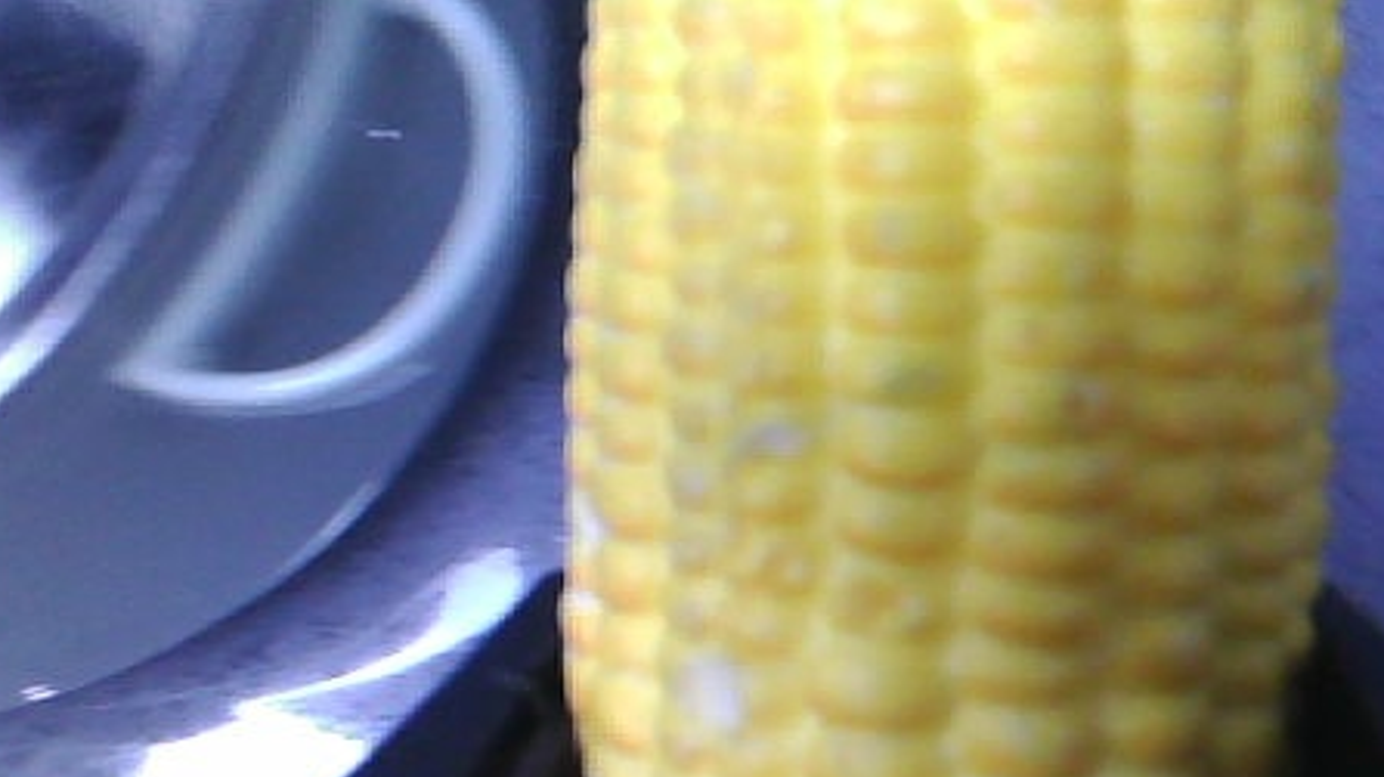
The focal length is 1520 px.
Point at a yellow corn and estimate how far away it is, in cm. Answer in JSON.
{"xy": [952, 394], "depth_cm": 7.8}
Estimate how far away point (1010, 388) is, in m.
0.078
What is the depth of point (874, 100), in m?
0.078
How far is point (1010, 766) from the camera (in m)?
0.079
